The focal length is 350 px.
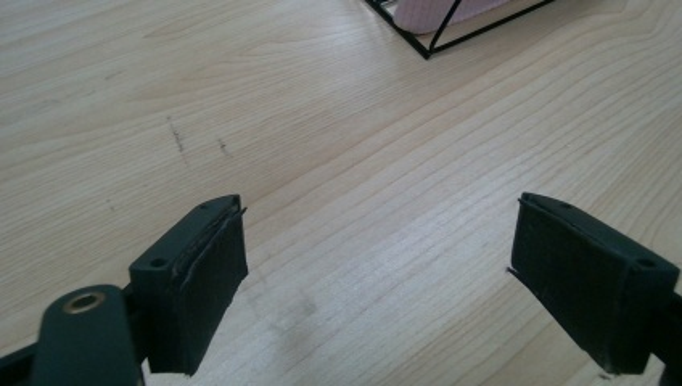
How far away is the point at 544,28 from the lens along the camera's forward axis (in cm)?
23.8

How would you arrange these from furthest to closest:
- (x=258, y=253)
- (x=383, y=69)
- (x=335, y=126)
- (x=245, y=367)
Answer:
(x=383, y=69) > (x=335, y=126) > (x=258, y=253) > (x=245, y=367)

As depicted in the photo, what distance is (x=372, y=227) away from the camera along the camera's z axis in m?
0.170

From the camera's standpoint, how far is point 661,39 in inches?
9.08

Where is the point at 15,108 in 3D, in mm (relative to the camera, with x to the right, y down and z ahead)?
(-198, -51, 211)

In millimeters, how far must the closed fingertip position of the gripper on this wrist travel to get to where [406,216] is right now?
64

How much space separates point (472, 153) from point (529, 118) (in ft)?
0.148

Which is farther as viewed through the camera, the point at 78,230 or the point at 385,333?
the point at 78,230

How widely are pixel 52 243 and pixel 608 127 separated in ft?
0.986

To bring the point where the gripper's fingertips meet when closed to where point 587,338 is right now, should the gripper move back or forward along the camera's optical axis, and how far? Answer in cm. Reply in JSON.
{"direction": "back", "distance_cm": 4.0}

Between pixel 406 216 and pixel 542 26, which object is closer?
pixel 406 216

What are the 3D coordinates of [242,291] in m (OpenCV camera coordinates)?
(-0.045, 0.044, 0.157)

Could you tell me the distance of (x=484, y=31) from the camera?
0.237 m

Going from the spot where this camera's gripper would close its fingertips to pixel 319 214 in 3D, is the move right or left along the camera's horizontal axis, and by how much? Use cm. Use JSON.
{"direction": "left", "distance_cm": 2.1}

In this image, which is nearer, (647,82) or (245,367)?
(245,367)

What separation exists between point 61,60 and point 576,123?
1.070 ft

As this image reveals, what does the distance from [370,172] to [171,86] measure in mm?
139

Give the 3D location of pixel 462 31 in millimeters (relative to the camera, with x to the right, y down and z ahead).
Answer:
(83, -111, 237)

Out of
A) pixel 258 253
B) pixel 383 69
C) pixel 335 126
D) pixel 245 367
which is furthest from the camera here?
pixel 383 69

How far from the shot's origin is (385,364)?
14.1 centimetres

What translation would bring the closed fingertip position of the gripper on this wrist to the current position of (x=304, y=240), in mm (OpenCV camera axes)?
(-27, 15, 54)

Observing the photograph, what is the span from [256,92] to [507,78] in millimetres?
156

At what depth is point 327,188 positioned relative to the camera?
18.1cm

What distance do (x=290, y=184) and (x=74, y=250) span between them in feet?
0.354

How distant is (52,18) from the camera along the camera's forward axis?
0.252 meters

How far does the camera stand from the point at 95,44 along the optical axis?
0.238m

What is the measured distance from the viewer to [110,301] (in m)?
0.061
